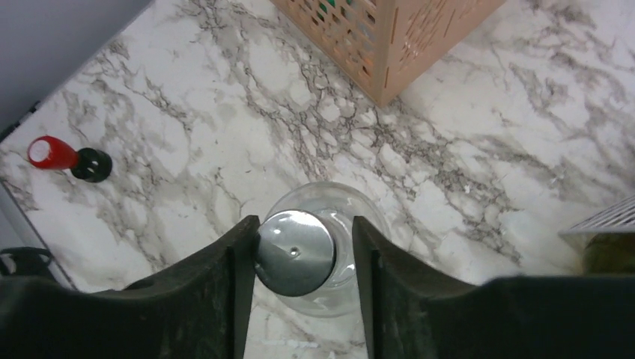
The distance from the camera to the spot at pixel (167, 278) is 0.078 m.
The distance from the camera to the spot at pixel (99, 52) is 0.435 m.
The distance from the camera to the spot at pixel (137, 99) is 0.413 m.
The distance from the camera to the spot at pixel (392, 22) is 0.225 m.
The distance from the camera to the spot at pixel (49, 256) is 0.385 m.
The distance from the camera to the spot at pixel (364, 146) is 0.364 m.
